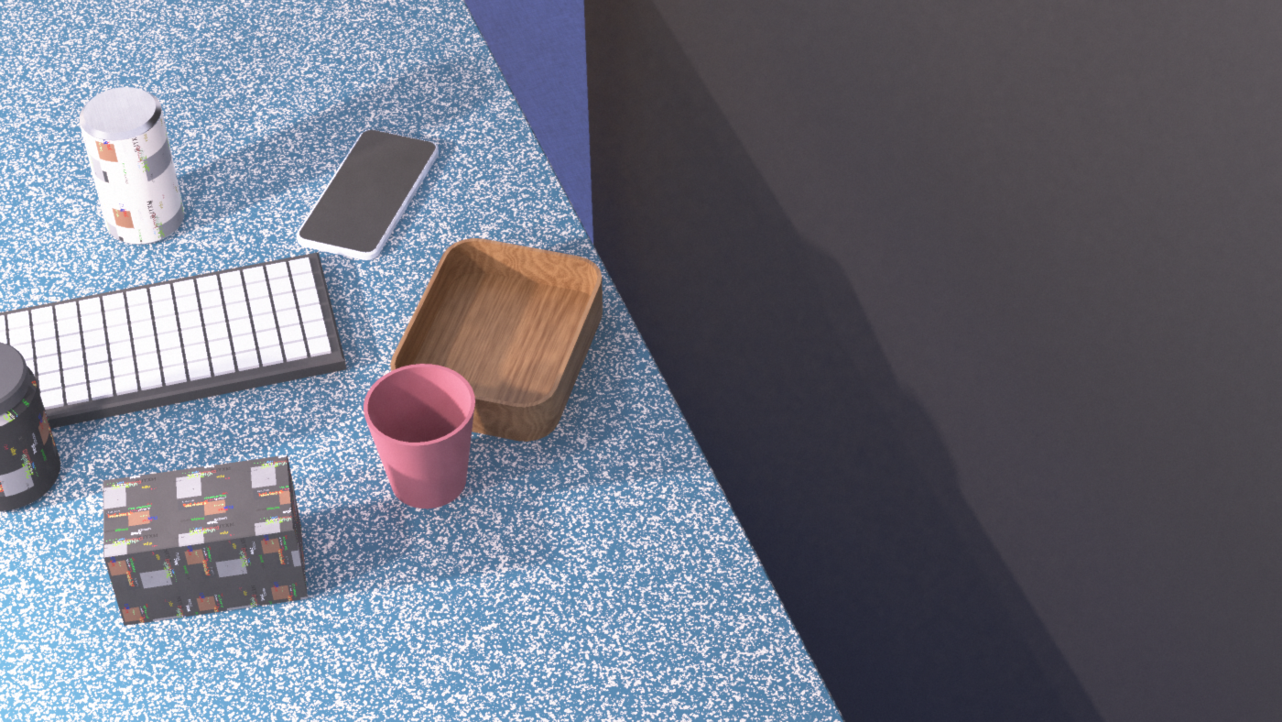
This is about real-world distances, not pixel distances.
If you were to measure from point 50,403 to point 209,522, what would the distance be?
0.24 meters

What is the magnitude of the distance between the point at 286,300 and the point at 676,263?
69.2cm

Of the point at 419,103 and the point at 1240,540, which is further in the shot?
the point at 419,103

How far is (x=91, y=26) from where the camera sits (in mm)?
2059

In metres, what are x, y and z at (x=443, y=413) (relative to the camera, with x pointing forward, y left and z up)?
(1.651, 0.148, -0.040)

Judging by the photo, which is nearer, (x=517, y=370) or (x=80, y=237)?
(x=517, y=370)

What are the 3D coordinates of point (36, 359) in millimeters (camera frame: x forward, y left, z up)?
(1737, 478, 1)

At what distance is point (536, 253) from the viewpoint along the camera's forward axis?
5.843ft

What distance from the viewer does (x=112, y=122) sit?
1.77m

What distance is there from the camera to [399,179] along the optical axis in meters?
1.89

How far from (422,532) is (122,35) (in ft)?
2.24

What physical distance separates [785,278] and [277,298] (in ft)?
1.64

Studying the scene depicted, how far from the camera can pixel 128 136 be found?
176.2 centimetres

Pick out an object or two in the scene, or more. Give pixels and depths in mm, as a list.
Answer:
- box (203, 540): 1522 mm
- keyboard (178, 339): 1746 mm

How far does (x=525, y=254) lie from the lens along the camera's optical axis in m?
1.78

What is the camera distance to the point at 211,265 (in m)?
1.83

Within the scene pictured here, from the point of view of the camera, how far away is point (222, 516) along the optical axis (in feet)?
5.04

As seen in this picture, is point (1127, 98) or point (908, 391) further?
point (908, 391)
